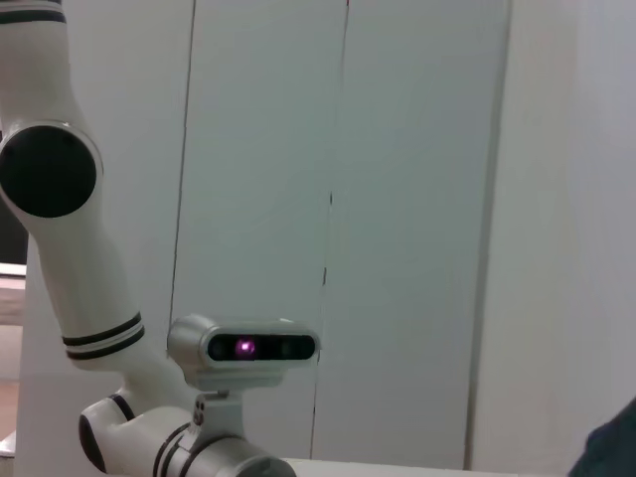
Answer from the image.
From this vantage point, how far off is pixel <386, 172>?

1.42 meters

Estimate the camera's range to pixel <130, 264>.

1.46 meters

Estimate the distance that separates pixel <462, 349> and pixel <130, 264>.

0.82 meters

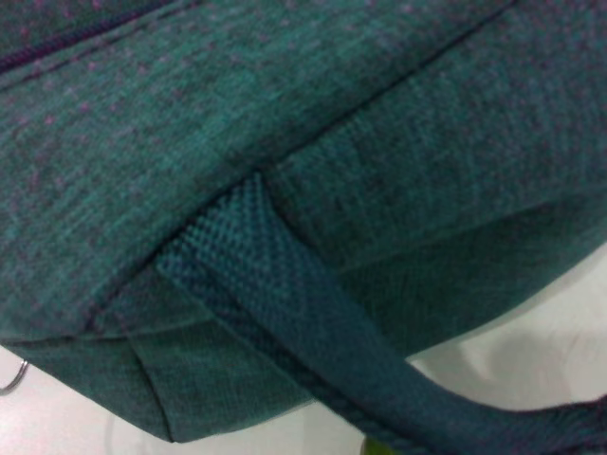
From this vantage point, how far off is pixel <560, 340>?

0.26 meters

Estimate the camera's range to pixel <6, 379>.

0.28 meters

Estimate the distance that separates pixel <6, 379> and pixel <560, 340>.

0.26 meters

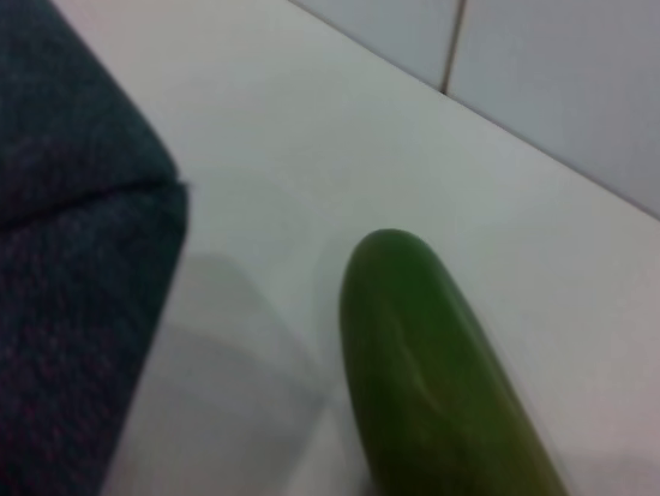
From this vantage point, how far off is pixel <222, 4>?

0.37 meters

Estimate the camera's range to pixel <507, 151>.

0.31 meters

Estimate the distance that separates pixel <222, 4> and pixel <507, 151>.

0.16 meters

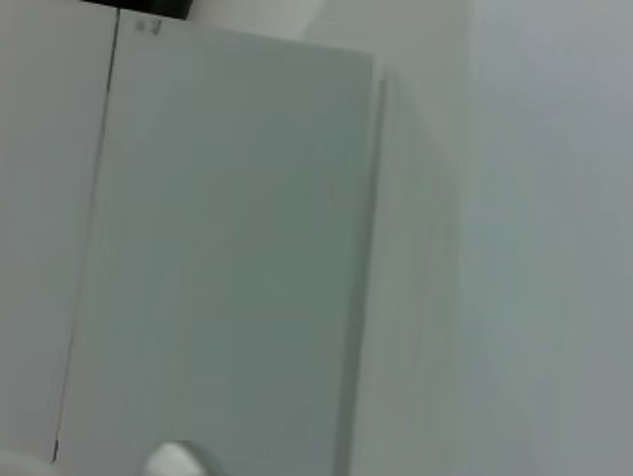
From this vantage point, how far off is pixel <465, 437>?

1.06 meters

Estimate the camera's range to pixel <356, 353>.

1.53 meters

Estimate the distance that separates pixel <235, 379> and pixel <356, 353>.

0.17 meters

